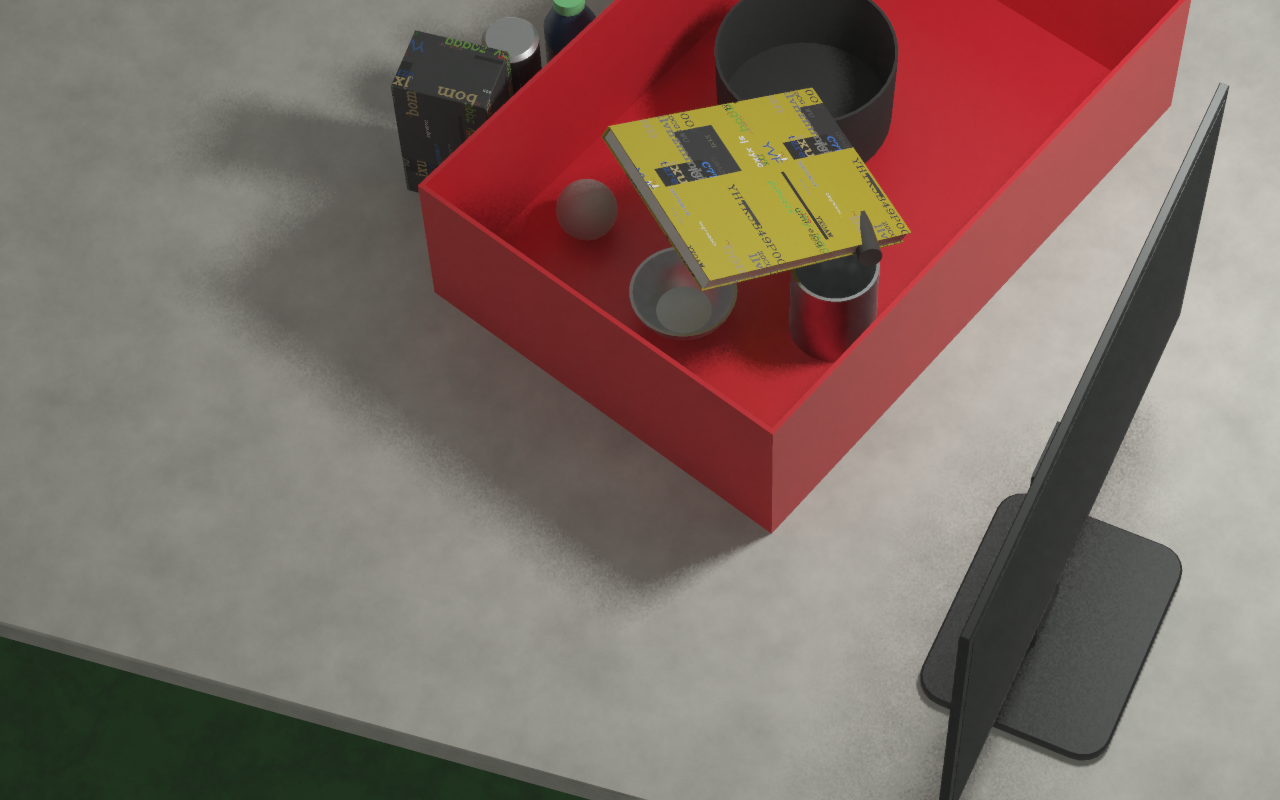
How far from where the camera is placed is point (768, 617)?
8.907 ft

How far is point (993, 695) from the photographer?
2.445m

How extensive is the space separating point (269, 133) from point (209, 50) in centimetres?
12.0

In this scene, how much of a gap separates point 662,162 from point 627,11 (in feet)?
0.778

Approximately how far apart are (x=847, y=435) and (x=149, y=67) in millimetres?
795

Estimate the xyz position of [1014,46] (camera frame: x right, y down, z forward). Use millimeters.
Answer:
(360, -340, 3024)

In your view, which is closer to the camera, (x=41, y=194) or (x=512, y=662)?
(x=512, y=662)

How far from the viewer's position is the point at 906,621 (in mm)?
2709

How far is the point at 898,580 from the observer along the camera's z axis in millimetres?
2730

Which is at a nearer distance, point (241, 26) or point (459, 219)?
point (459, 219)

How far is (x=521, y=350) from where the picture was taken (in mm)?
2855

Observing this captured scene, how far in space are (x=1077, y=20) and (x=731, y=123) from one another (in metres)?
0.413

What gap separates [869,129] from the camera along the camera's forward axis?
9.541ft

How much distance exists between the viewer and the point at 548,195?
2949mm

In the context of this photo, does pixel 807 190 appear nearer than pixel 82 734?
Yes

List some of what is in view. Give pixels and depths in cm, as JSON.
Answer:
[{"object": "book", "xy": [753, 186], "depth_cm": 273.6}, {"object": "pot", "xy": [820, 60], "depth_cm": 301.3}]

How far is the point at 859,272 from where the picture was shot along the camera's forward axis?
2.840 m

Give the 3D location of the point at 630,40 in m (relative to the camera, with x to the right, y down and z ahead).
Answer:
(-0.009, -0.333, 2.918)
